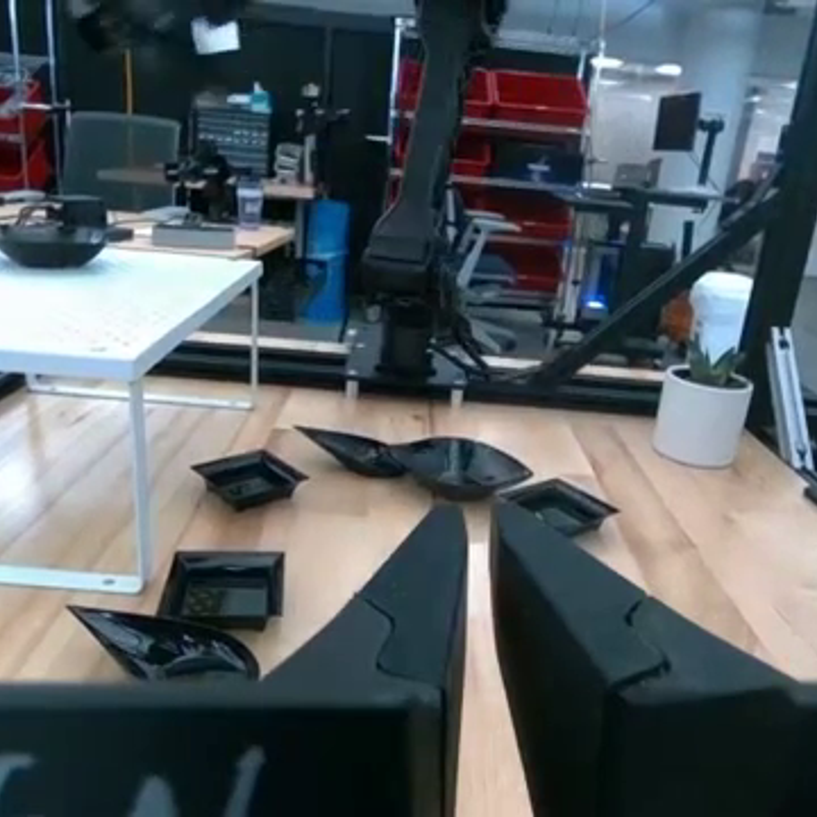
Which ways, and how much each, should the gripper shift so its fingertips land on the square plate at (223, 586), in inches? left by 4.5 inches, down by 6.6 inches, forward by 9.6 inches
